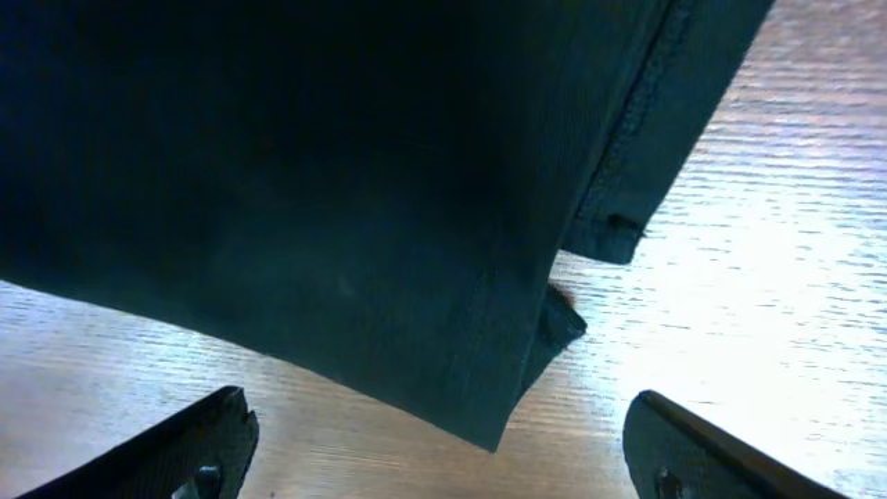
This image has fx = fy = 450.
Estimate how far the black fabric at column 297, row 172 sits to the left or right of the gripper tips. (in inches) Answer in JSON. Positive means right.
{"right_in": -1.5}
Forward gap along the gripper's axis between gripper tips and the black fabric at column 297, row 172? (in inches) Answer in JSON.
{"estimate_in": 1.8}
